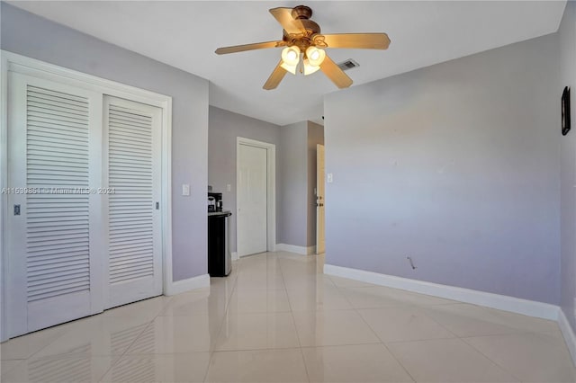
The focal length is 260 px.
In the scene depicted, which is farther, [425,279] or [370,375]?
[425,279]

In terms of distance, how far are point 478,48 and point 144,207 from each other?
3.66m

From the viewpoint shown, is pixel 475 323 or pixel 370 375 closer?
pixel 370 375

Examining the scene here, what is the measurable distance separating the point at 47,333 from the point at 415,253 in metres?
3.47

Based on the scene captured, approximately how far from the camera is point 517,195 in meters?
2.38

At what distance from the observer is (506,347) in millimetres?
1864

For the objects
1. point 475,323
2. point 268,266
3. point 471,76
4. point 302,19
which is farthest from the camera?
point 268,266

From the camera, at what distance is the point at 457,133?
8.83ft

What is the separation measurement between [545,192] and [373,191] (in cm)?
153

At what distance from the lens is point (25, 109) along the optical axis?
6.60 feet

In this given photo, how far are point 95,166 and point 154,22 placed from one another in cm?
135

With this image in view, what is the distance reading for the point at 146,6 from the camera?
6.38ft

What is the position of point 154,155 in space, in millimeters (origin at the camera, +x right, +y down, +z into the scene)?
(-1431, -390, 2787)

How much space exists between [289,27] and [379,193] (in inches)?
85.6

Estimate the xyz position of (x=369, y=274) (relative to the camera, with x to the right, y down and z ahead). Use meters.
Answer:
(1.02, 1.04, 3.26)

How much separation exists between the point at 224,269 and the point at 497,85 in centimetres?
367

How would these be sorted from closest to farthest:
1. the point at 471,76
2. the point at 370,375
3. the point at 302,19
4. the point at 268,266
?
the point at 370,375
the point at 302,19
the point at 471,76
the point at 268,266

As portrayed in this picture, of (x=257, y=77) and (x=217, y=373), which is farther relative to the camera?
(x=257, y=77)

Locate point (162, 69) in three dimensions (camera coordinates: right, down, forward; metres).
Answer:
(-1.34, -1.30, 2.77)

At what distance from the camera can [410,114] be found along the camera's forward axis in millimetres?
2982

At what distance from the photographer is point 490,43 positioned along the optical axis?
2412 millimetres

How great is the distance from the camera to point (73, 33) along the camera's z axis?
87.0 inches

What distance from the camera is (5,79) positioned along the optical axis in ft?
6.25
